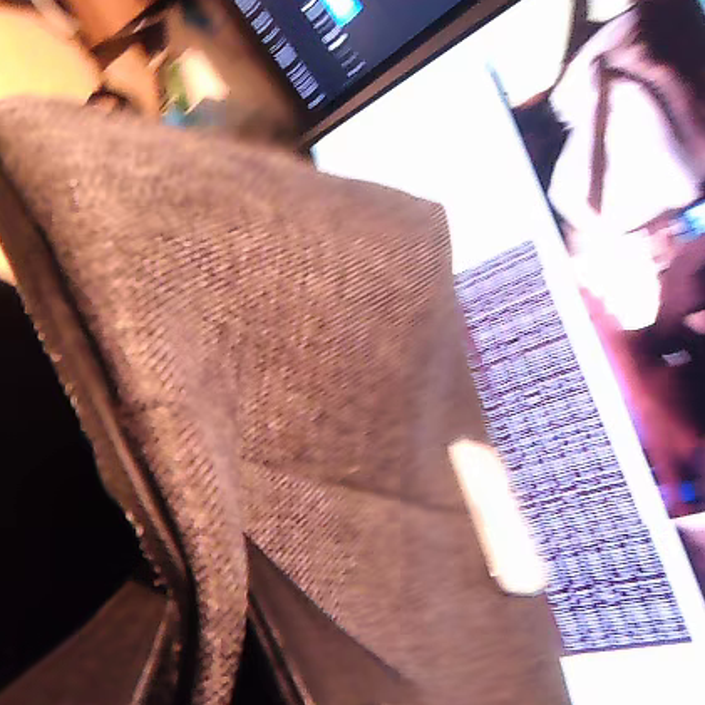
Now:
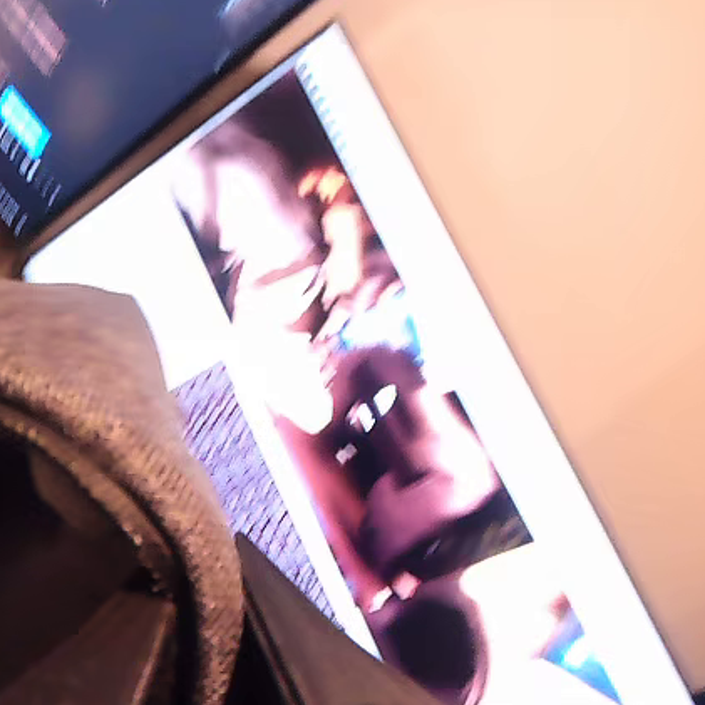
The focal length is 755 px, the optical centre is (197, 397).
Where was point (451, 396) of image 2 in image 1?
out of view
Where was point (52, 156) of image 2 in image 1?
[361, 28]
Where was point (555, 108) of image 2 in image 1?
out of view
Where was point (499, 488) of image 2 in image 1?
out of view
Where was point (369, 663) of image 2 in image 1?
on the gripper
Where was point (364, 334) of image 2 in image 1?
out of view
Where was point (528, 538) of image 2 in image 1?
out of view
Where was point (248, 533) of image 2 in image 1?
[542, 431]
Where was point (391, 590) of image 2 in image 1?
out of view
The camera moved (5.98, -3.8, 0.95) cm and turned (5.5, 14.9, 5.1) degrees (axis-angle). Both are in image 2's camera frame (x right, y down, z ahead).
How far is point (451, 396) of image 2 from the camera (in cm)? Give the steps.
Same point in image 1: out of view, so can't triangulate
Depth by eye ≈ 47.7 cm
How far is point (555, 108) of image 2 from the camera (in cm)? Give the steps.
Same point in image 1: out of view, so can't triangulate
Depth by eye ≈ 47.5 cm
